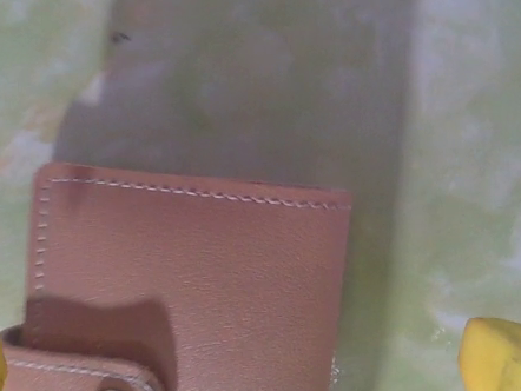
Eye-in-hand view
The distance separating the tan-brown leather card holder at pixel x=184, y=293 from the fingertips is 1.6 centimeters.
